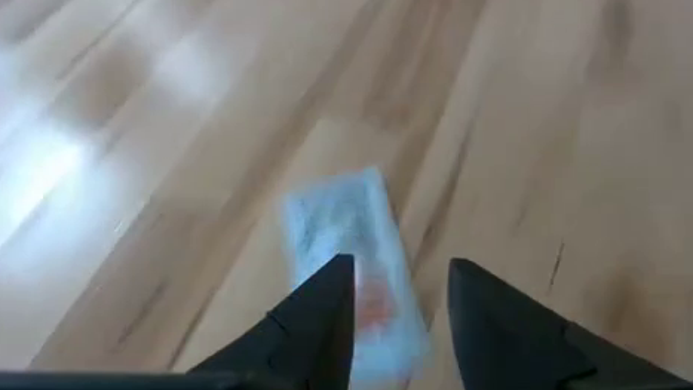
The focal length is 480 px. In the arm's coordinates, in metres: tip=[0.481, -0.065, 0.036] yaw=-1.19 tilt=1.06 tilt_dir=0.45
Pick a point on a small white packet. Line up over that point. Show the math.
Small white packet: pixel (339, 218)
Spot straight below the gripper: (416, 327)
Gap right in the picture ≈ -0.022 m
Gap up in the picture ≈ 0.037 m
Picture right, in the arm's axes = (cos(yaw), sin(yaw)) = (cos(-1.19), sin(-1.19)) = (0.372, -0.928)
Picture up, in the arm's axes = (-sin(yaw), cos(yaw)) = (0.928, 0.372)
Move = gap right × picture right + gap up × picture up = -0.022 × (0.372, -0.928) + 0.037 × (0.928, 0.372) = (0.026, 0.034) m
New position = tip + move = (0.481, -0.065) + (0.026, 0.034) = (0.507, -0.031) m
Length of the move = √(0.026² + 0.034²) = 0.043 m
Lined up before moving (within 0.02 m)? 0.043 ≥ 0.02, so no
